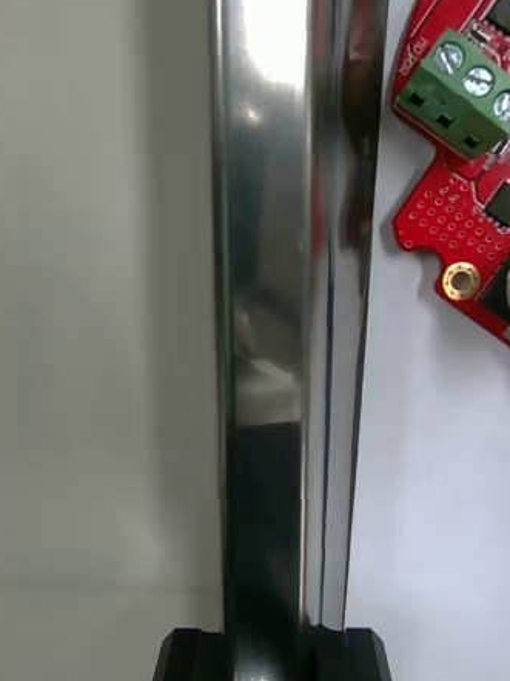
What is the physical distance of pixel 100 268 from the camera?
107mm

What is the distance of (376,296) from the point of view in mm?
108

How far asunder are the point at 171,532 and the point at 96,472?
0.019 m

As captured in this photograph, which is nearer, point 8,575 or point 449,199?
point 449,199

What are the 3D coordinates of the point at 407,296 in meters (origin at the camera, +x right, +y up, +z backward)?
(0.027, 0.008, -0.108)

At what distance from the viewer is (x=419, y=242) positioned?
0.340ft

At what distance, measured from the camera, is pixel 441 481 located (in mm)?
118

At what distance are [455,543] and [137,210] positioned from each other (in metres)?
0.090

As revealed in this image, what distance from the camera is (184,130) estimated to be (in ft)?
0.338

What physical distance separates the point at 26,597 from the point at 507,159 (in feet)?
0.408

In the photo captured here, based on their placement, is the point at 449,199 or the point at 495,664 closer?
the point at 449,199

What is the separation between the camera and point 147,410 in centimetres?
11.3

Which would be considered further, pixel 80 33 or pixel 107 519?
pixel 107 519

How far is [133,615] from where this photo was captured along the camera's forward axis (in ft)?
0.411

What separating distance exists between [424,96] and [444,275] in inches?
1.15

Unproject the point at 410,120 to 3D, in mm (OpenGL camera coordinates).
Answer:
(26, 36, -101)

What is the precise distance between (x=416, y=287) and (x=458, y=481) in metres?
0.041

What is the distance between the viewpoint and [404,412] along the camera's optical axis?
11.4 cm

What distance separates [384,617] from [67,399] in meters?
0.079

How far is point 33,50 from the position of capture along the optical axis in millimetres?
99

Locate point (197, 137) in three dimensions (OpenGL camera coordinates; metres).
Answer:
(-0.010, 0.034, -0.104)
